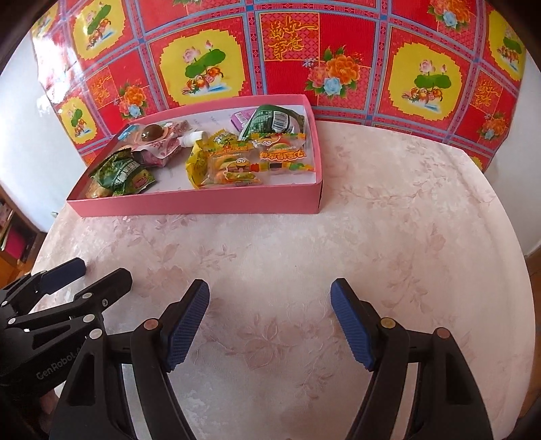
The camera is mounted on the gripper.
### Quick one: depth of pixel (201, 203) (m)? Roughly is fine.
0.15 metres

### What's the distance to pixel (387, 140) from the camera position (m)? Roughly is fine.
0.21 metres

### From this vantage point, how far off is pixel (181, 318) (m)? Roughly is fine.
0.08 metres

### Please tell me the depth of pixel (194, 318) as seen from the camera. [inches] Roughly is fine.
4 inches

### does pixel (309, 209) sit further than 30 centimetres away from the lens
no

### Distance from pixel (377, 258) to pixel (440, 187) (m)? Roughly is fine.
0.12 metres

